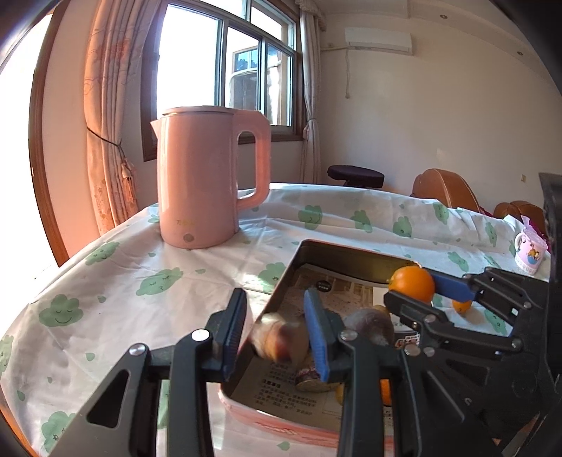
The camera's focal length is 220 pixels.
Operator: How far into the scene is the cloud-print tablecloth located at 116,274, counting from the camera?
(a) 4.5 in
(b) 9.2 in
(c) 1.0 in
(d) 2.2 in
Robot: (b) 9.2 in
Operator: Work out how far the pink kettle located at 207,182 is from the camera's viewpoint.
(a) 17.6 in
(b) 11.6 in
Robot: (b) 11.6 in
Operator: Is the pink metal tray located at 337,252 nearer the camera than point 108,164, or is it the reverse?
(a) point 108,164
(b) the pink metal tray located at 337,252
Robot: (b) the pink metal tray located at 337,252
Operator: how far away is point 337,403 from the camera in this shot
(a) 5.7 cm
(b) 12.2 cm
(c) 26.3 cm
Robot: (b) 12.2 cm
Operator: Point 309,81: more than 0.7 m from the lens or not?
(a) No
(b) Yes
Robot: (b) Yes
